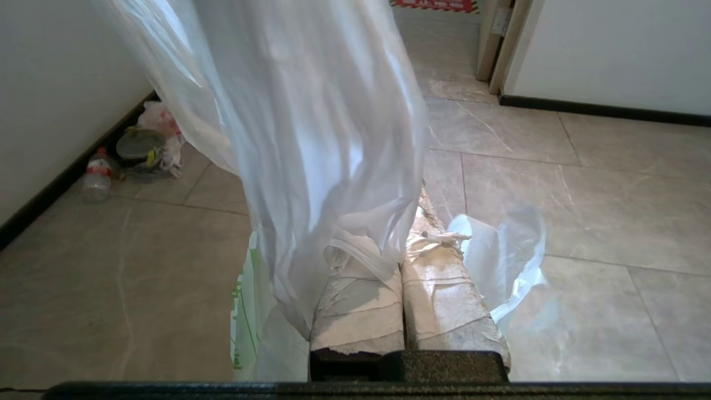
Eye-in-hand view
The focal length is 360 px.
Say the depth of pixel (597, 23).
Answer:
122.1 centimeters.
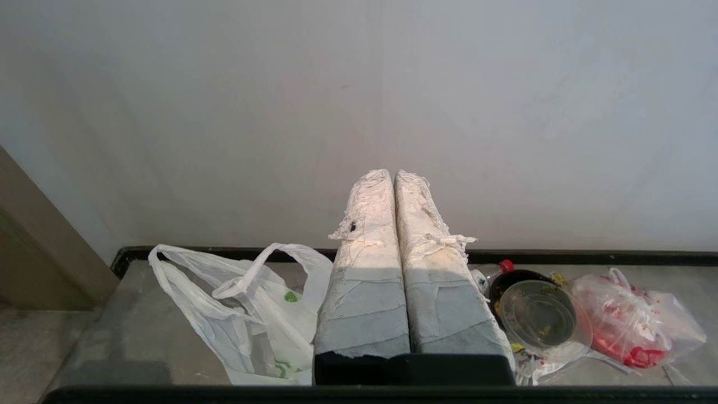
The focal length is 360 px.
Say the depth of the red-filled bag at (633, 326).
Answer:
68.8 centimeters.
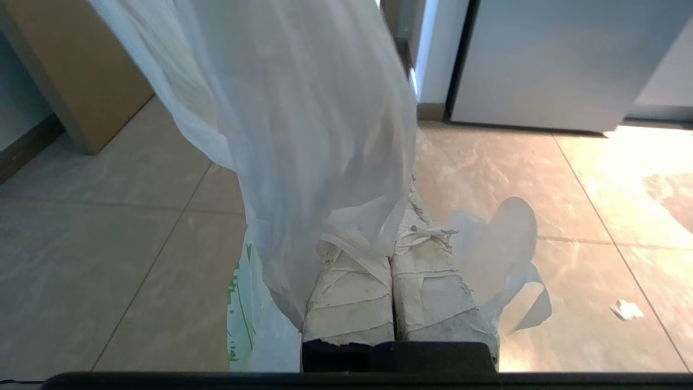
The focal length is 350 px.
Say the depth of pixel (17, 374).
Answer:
68.0 centimeters.
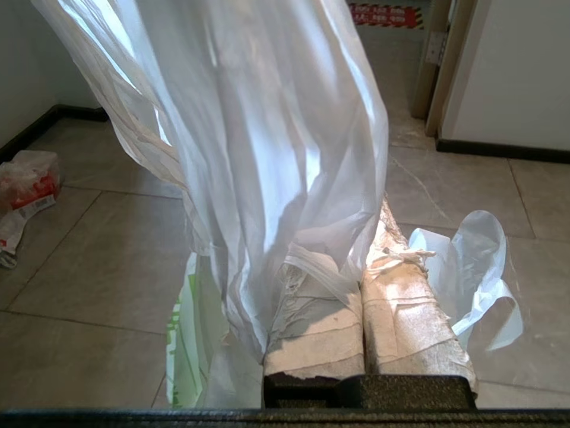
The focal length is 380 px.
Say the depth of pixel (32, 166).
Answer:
108.8 centimeters.
